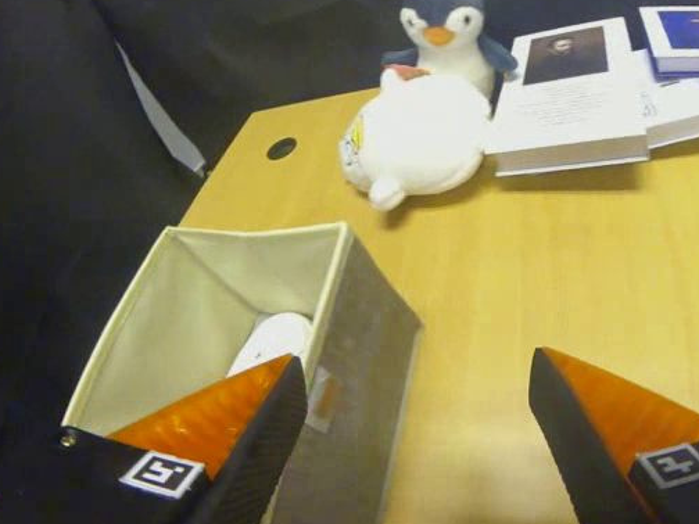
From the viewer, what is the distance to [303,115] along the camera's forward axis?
81.1cm

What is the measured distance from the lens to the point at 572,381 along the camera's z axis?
11.8cm

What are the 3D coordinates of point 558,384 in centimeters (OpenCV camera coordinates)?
(6.0, 4.5, 12.2)

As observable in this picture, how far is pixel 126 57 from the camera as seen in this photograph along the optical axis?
93.8 centimetres

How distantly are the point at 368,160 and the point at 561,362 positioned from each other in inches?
15.88

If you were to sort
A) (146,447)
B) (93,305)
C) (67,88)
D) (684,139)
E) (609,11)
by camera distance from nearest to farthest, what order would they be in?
(146,447) → (684,139) → (609,11) → (67,88) → (93,305)

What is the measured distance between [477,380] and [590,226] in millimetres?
204

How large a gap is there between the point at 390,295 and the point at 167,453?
278mm

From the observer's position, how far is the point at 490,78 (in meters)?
0.510

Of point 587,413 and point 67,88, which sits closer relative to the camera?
point 587,413

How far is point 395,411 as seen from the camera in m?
0.373

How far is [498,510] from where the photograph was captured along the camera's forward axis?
0.962ft

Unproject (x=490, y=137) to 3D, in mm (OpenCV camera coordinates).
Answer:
(149, -149, 449)

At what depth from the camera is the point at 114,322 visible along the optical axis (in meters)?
0.349

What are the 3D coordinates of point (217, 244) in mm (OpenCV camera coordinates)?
(-115, -14, 384)

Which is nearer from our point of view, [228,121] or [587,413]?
[587,413]

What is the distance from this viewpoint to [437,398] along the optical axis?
0.380 m

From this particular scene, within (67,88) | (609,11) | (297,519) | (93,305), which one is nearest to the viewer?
(297,519)

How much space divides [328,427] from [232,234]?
0.610 feet

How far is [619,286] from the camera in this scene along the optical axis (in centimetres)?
35.6

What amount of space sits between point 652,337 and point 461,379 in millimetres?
169

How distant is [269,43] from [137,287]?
2.240ft

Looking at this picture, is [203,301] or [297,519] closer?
[297,519]
